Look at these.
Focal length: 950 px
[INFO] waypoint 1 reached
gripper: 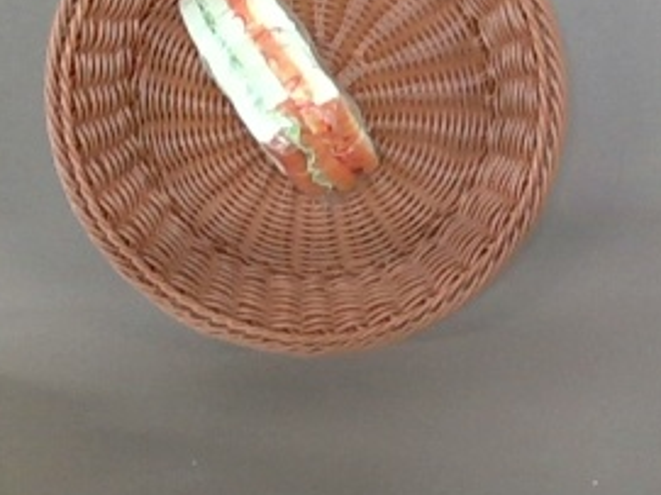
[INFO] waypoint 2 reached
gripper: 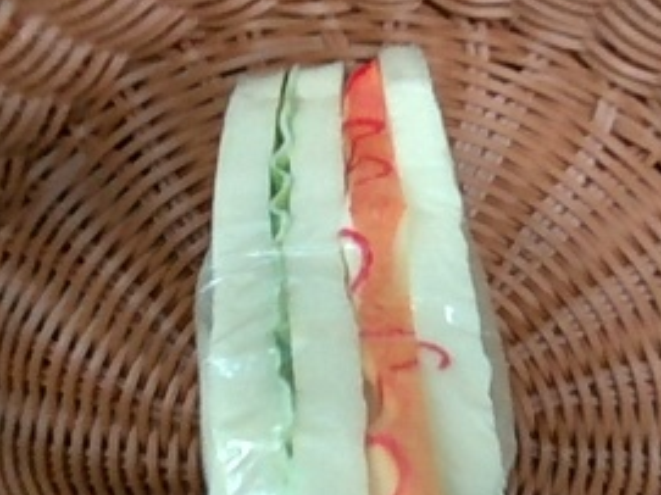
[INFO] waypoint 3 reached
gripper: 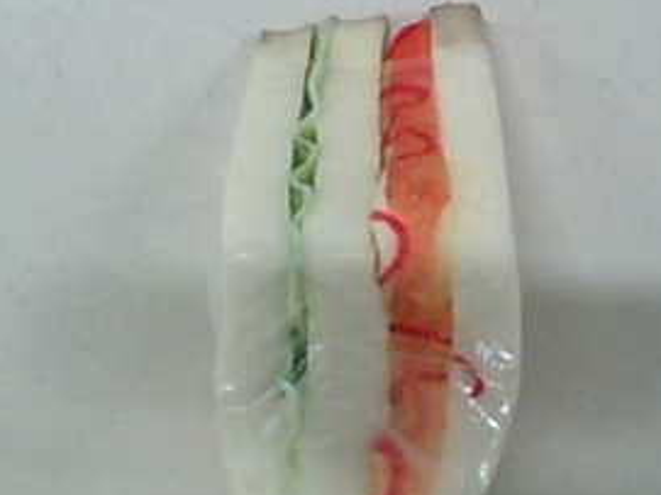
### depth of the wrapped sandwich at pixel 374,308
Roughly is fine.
14 cm

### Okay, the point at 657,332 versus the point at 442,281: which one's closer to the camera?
the point at 442,281

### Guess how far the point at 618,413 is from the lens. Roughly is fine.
21 cm

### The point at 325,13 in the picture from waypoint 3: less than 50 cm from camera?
yes

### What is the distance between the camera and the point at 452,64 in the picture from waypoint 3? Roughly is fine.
18 cm

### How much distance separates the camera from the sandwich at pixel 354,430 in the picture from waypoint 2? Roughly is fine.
16 cm

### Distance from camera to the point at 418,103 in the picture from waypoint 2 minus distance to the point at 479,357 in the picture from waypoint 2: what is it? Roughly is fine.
4 cm

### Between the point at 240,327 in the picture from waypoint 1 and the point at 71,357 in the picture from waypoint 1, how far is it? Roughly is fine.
14 cm

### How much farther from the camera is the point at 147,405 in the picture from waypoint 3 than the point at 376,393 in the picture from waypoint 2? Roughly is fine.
5 cm

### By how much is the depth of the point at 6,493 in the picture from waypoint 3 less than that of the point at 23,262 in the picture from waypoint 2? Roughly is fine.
4 cm

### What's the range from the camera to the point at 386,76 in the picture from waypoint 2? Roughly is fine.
22 cm

